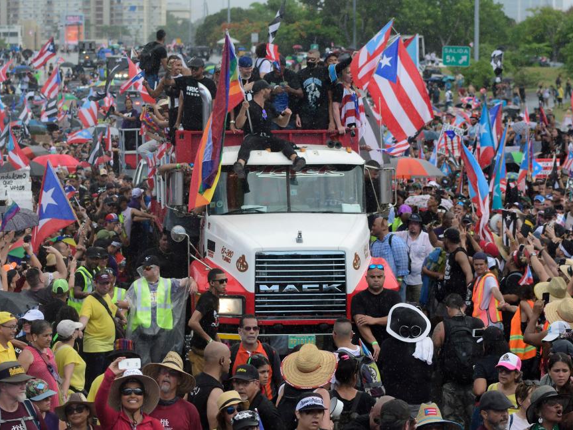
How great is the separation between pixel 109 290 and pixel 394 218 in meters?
7.81

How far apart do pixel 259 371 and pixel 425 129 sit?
27.5 metres

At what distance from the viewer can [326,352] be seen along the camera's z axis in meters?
9.19

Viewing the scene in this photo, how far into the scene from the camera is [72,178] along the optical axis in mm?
26476

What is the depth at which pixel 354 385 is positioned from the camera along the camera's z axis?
9.13 m

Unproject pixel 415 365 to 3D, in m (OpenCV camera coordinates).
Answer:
(1.13, 1.31, 10.15)

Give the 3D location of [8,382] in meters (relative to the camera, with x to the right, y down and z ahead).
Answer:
(-1.86, 1.12, 7.75)

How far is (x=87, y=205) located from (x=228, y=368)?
14129 millimetres

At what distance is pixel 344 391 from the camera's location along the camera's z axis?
9018 millimetres

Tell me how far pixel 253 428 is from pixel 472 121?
22784 mm

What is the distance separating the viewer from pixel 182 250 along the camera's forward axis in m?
14.6

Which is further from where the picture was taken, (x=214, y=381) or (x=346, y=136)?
(x=346, y=136)

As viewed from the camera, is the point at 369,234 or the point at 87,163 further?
the point at 87,163

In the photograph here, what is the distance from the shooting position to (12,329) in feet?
32.8

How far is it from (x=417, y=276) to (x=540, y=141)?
1510 cm

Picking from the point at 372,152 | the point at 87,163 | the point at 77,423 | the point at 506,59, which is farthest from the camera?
the point at 506,59

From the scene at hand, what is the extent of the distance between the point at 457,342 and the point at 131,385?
3.79 m

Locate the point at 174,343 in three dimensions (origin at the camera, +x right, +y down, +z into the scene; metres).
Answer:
(-1.15, 1.32, 11.89)

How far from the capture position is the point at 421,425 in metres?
7.59

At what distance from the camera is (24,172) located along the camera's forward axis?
21.7m

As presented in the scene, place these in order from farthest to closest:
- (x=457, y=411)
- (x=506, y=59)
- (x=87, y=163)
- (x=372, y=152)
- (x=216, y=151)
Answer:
1. (x=506, y=59)
2. (x=87, y=163)
3. (x=372, y=152)
4. (x=216, y=151)
5. (x=457, y=411)

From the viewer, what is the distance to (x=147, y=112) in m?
18.5

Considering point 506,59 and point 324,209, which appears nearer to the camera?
point 324,209
